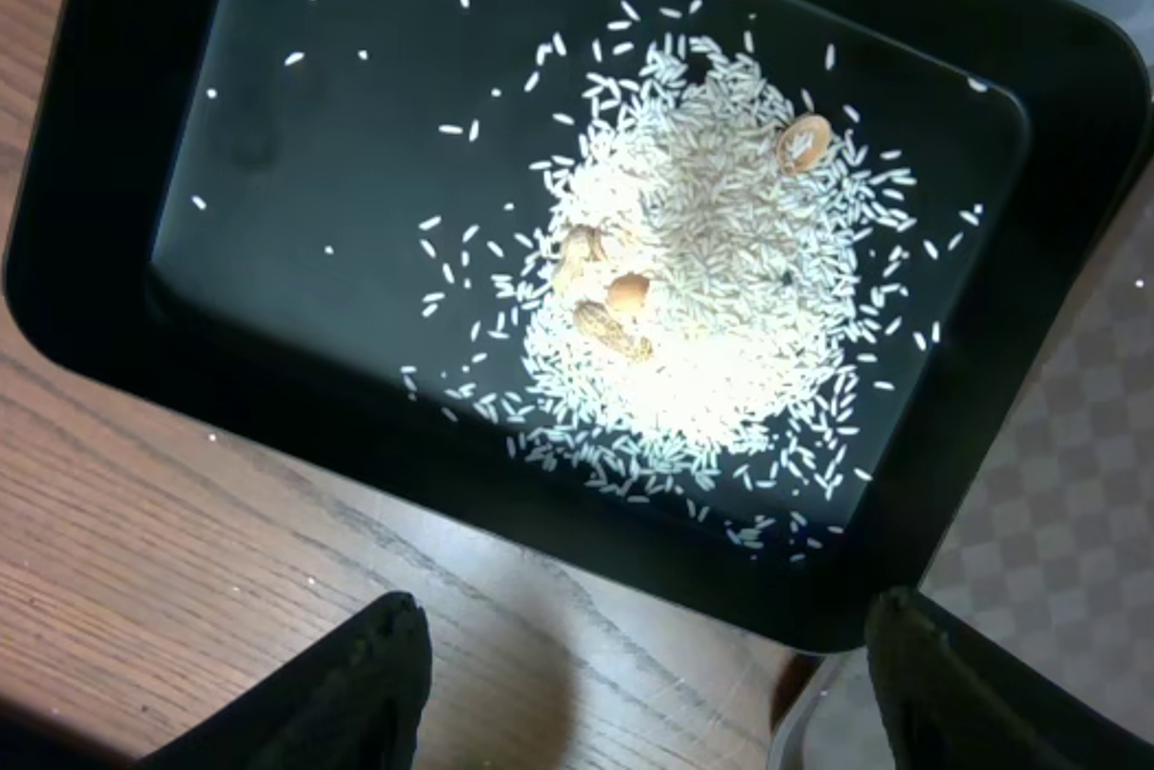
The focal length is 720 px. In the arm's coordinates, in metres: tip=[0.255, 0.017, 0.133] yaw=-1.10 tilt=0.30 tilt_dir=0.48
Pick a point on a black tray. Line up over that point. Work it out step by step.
Black tray: pixel (132, 312)
Going straight down, the gripper lands at: (639, 412)
Error right in the picture ≈ -0.163 m
Error up in the picture ≈ 0.030 m
Picture right, in the arm's axes = (cos(yaw), sin(yaw)) = (cos(-1.10), sin(-1.10)) = (0.454, -0.891)
Picture up, in the arm's axes = (-sin(yaw), cos(yaw)) = (0.891, 0.454)
Move = error right × picture right + error up × picture up = -0.163 × (0.454, -0.891) + 0.030 × (0.891, 0.454) = (-0.047, 0.159) m
New position = tip + move = (0.255, 0.017) + (-0.047, 0.159) = (0.208, 0.176) m
Length of the move = √((-0.047)² + 0.159²) = 0.166 m
Lined up before moving (within 0.02 m)? 0.166 ≥ 0.02, so no
